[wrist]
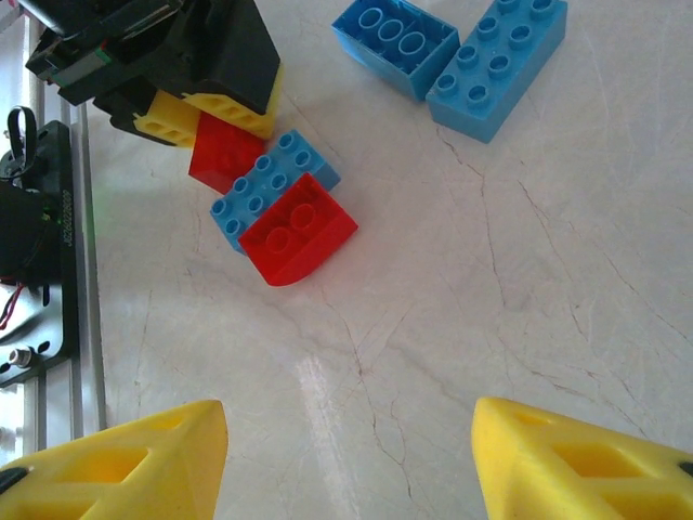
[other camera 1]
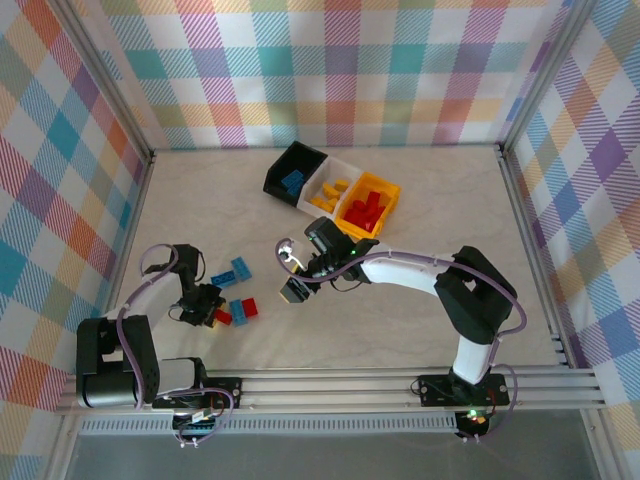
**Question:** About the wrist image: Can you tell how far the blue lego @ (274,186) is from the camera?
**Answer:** 208 mm

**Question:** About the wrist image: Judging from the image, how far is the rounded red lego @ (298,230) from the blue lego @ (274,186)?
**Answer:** 28 mm

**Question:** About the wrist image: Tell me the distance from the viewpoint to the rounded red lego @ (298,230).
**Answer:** 197 mm

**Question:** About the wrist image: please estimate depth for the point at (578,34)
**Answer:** 194 mm

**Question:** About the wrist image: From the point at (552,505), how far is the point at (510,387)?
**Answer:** 110 mm

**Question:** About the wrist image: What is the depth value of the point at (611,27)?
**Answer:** 189 mm

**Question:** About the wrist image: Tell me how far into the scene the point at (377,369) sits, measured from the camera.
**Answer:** 185 mm

